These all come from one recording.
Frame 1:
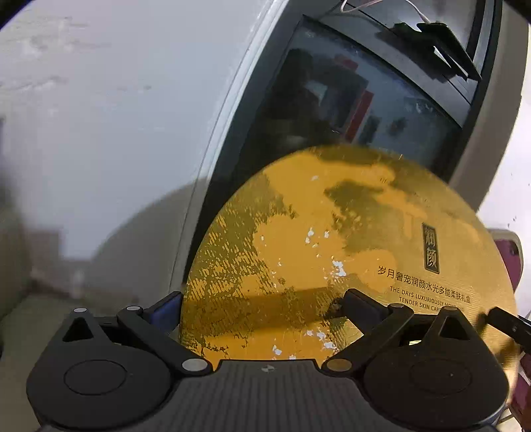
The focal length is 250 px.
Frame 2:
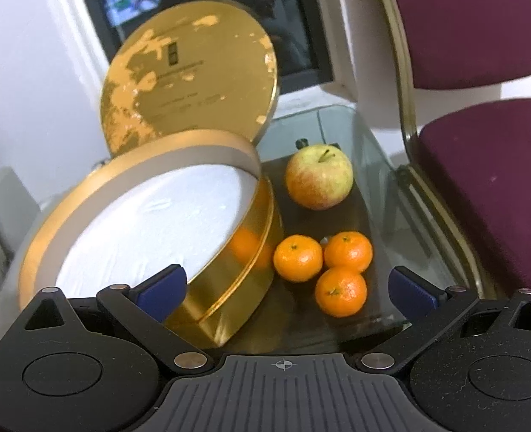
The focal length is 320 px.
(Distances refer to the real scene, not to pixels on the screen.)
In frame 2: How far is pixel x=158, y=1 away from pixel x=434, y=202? 64.9 centimetres
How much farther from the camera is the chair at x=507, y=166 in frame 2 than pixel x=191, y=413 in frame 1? 28.1 centimetres
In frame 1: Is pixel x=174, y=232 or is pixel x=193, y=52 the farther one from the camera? pixel x=174, y=232
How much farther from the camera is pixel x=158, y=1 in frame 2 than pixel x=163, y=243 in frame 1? 17.5 centimetres
